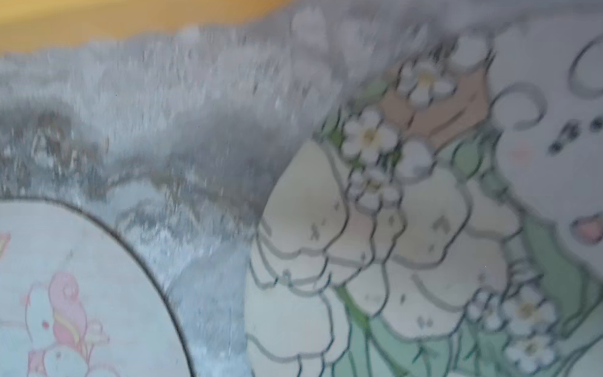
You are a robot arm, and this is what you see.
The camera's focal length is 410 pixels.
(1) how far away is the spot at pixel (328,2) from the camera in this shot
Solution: 15.7 centimeters
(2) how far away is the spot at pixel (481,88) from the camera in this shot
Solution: 14.9 centimeters
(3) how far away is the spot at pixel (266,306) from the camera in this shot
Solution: 15.9 centimeters
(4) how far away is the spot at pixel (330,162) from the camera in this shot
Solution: 15.6 centimeters
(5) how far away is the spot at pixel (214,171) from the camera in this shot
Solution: 16.2 centimeters
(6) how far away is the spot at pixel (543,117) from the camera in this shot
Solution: 14.8 centimeters
